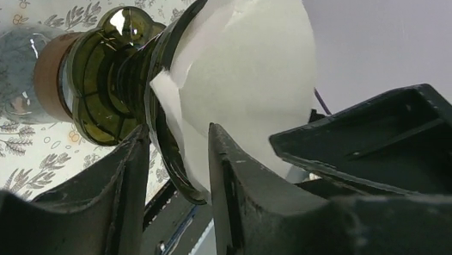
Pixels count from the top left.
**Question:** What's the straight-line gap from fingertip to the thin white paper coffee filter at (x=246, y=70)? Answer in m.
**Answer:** 0.046 m, roughly.

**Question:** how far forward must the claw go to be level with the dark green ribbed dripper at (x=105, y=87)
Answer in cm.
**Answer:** Around 5.3 cm forward.

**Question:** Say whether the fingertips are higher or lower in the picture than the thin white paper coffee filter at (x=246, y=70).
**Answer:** The fingertips are lower in the picture.

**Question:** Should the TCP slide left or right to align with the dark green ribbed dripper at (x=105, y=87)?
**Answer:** The answer is left.

